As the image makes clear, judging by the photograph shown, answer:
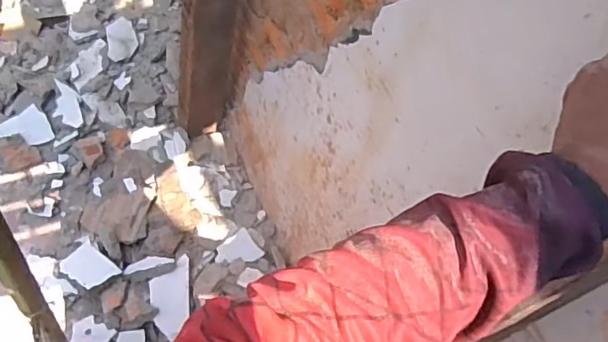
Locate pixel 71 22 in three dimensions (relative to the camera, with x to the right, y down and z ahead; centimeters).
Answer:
(-79.3, -50.9, 166.9)

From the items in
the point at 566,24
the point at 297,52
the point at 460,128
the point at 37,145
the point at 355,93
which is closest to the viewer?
the point at 566,24

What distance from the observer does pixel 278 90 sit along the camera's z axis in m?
1.21

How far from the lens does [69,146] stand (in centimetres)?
149.5

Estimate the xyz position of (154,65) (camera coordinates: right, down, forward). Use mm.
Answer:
(-483, -342, 1643)

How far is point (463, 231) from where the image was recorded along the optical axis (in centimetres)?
32.2

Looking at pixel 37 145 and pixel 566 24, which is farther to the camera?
pixel 37 145

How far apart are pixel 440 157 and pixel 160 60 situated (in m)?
1.12

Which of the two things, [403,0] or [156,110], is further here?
[156,110]

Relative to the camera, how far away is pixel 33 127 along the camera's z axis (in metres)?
1.47

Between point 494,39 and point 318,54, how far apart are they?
426mm

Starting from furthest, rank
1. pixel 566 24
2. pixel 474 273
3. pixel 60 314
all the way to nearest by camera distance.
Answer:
pixel 60 314, pixel 566 24, pixel 474 273

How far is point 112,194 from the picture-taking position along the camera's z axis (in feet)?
4.70

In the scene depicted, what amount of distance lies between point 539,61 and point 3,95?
4.883ft

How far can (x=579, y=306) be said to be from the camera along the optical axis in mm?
654

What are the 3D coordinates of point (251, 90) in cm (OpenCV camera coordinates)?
(-13.7, -20.4, 134.0)

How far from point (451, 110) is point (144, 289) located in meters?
0.88

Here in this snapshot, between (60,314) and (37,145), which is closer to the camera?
(60,314)

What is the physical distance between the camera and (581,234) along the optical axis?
327 mm

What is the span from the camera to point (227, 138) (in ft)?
5.19

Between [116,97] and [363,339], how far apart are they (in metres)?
1.45

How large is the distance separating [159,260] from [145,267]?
0.04m

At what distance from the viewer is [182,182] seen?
56.81 inches
